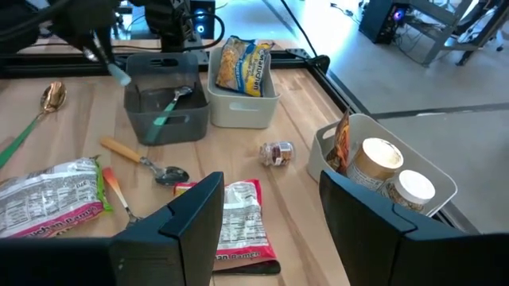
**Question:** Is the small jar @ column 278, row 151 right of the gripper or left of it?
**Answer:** right

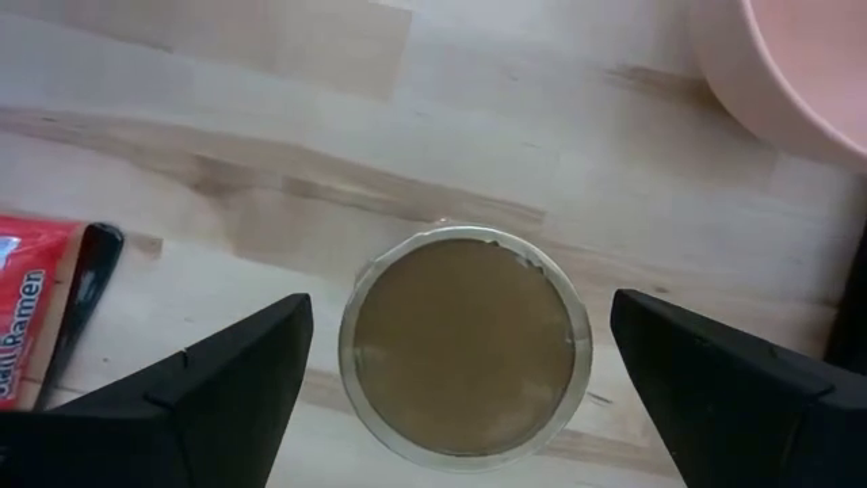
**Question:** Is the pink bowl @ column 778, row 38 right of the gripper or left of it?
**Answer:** right

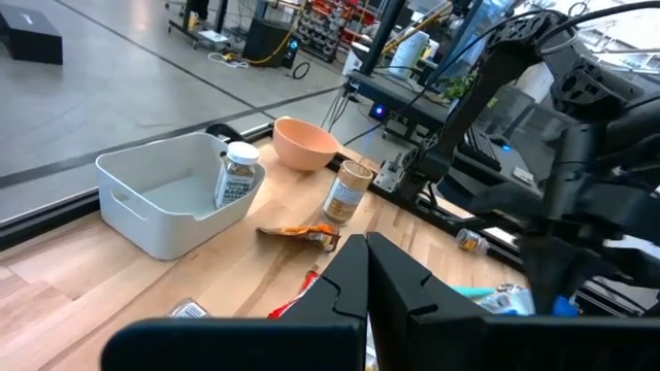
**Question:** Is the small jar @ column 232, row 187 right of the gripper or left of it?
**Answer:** left

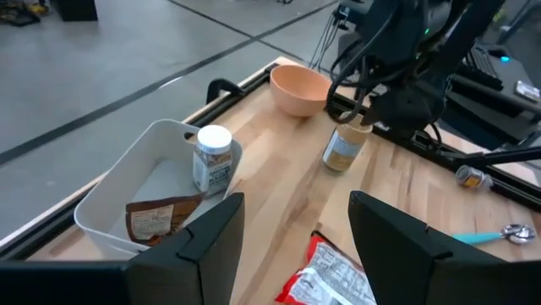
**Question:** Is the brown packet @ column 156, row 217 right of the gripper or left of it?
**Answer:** left

